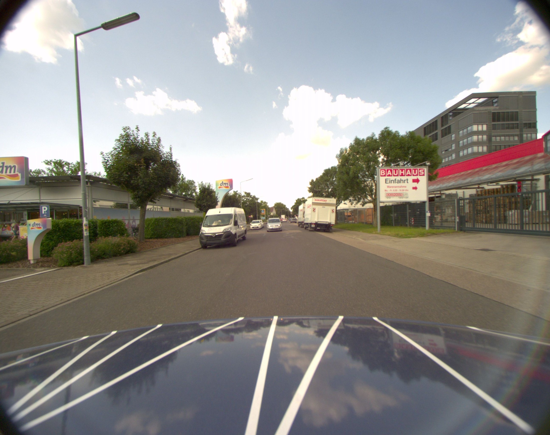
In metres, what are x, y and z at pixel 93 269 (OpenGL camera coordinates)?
(-6.72, -1.82, -7.11)

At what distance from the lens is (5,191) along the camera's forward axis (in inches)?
598

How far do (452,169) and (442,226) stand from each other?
2216 cm

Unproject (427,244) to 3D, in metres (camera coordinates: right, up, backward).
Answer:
(8.14, -1.34, -10.35)

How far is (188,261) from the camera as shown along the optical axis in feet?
28.1

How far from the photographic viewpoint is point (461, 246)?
31.2 ft

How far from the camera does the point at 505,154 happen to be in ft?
76.6

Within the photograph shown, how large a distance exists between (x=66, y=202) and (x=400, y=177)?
2684cm

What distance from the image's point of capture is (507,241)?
1029 centimetres

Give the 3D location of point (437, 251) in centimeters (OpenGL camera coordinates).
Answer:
(736, -147, -883)

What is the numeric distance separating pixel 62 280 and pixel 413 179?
842 inches

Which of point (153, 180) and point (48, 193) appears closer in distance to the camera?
point (153, 180)

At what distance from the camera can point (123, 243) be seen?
9274 mm

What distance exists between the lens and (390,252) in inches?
368

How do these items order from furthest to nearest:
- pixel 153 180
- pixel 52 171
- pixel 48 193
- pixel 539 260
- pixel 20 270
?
pixel 52 171
pixel 48 193
pixel 153 180
pixel 20 270
pixel 539 260

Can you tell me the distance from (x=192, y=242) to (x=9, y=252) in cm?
843

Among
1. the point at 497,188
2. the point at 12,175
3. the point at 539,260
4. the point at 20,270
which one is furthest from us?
the point at 497,188

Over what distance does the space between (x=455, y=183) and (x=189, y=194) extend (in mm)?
55528

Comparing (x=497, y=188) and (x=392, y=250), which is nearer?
(x=392, y=250)

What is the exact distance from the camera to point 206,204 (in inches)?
954

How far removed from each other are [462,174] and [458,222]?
72.2ft

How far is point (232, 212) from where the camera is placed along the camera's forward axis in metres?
12.2

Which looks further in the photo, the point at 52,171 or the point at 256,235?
the point at 52,171
